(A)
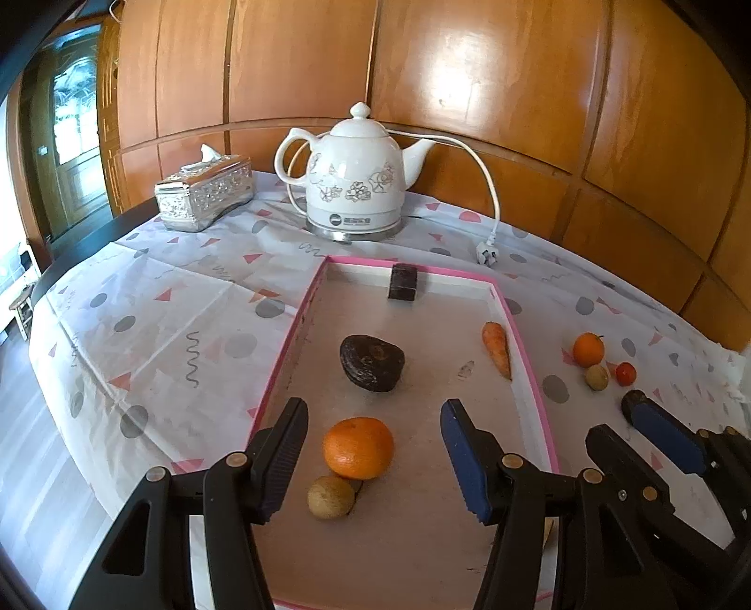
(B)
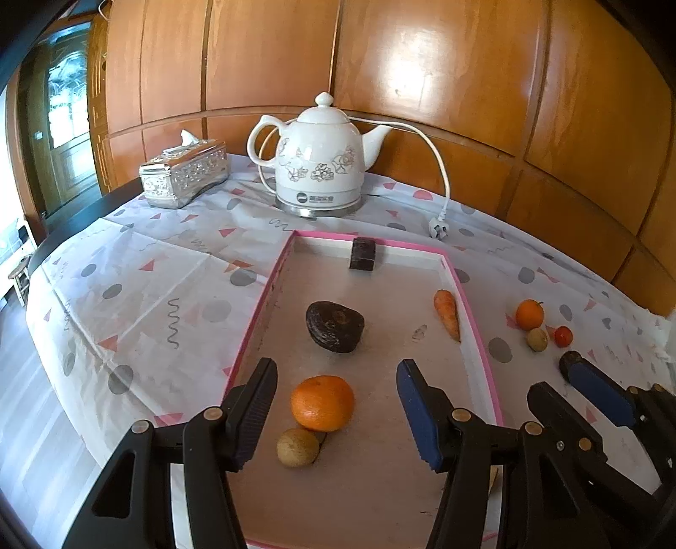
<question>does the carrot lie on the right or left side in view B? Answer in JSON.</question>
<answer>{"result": "right"}</answer>
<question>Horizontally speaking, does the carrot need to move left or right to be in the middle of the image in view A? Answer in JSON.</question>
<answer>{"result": "left"}</answer>
